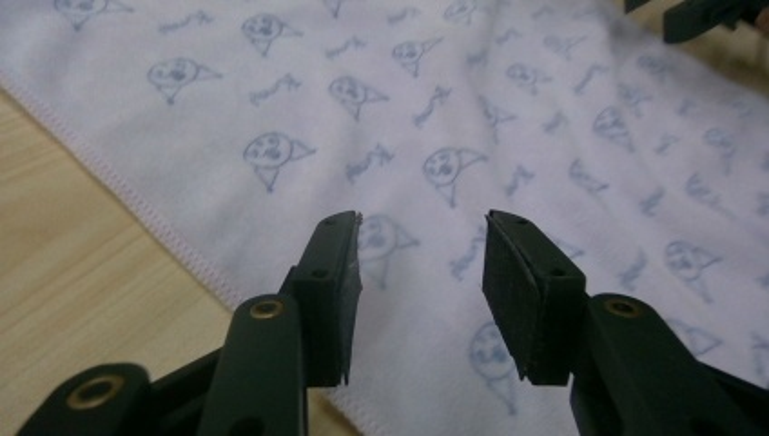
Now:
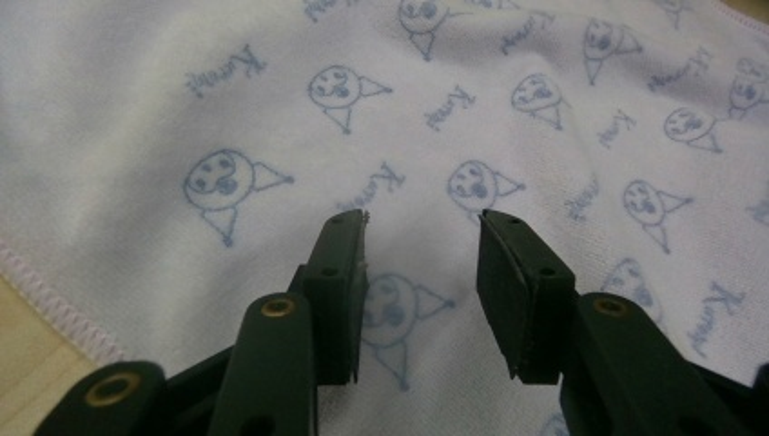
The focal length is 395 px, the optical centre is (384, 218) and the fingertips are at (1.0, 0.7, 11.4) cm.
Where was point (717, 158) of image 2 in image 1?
[630, 157]
